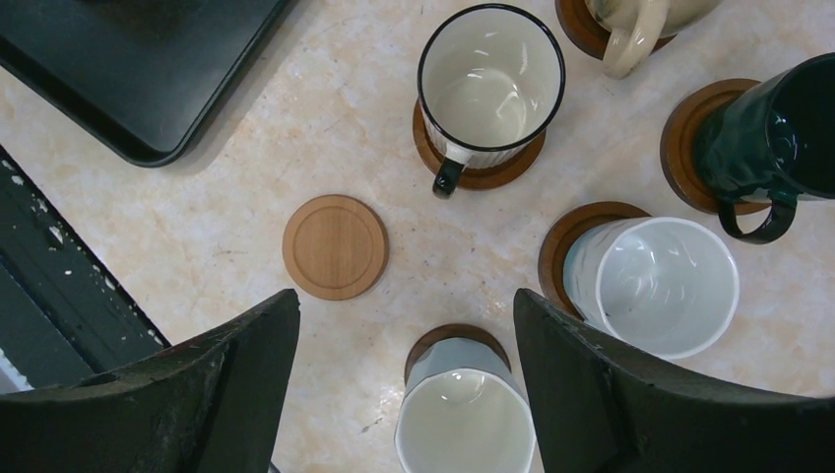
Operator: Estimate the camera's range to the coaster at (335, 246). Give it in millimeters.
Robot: Estimated at 362 mm.
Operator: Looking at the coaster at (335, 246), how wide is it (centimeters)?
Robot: Roughly 9.1 cm.
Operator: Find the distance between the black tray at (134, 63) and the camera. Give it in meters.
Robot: 0.373 m, roughly.
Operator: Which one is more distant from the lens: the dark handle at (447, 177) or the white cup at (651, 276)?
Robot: The white cup is the more distant one.
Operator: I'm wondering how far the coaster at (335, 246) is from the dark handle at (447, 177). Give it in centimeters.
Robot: Just about 13.8 cm.
